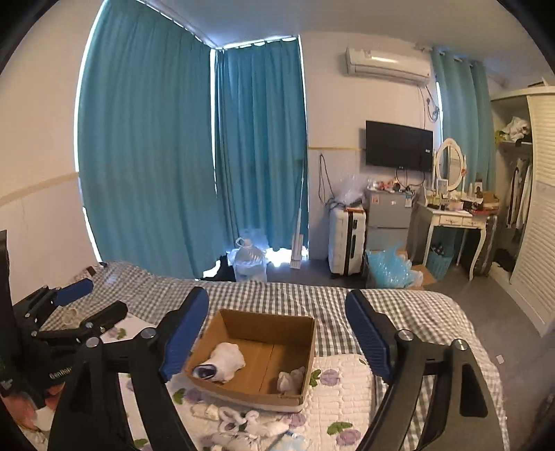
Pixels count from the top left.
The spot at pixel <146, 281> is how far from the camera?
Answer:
approx. 72.7 cm
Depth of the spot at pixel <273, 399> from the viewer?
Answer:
approx. 26.9 cm
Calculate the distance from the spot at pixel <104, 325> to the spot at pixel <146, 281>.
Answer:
approx. 72.9 cm
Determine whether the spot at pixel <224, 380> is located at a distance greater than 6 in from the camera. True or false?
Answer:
true
